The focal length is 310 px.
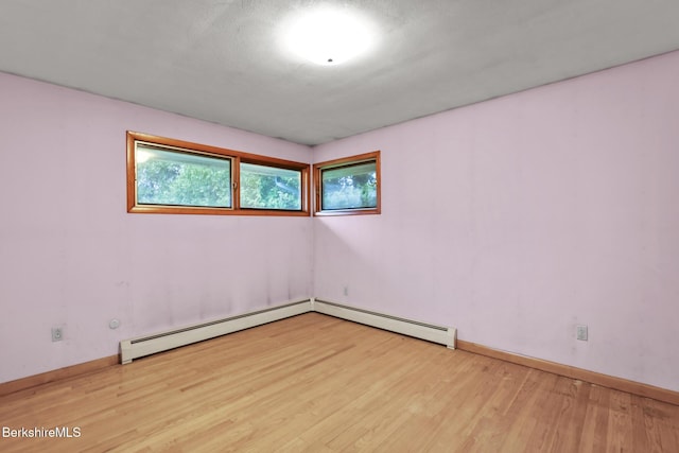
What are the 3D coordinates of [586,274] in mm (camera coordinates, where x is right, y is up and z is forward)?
(2035, -394, 2574)

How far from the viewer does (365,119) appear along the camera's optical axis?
3.66 meters

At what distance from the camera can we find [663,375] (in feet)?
7.45

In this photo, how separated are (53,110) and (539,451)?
14.3 ft

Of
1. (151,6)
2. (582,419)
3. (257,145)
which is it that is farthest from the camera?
(257,145)

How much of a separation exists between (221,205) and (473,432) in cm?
340

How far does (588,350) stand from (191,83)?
158 inches

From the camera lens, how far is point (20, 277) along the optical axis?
253 cm

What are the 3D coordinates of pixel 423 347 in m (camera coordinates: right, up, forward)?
(0.90, -1.29, 3.32)

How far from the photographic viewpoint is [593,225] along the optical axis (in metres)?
2.54

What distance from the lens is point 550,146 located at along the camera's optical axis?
2738 millimetres

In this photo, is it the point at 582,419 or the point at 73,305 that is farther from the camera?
the point at 73,305

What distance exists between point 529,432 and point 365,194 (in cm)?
303

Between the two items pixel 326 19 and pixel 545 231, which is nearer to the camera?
pixel 326 19

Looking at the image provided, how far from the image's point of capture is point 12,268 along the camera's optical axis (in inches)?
98.1

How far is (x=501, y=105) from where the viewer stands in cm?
301

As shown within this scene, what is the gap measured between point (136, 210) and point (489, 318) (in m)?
3.69

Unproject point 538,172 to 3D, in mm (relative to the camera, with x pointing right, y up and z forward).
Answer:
(1790, 487, 2809)

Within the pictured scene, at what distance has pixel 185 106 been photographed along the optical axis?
321 cm

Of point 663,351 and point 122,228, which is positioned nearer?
point 663,351

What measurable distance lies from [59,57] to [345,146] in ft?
9.95

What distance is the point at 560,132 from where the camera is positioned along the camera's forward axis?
8.80 feet

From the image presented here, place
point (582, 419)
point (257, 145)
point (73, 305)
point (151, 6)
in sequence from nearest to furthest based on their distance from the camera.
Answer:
point (151, 6) → point (582, 419) → point (73, 305) → point (257, 145)
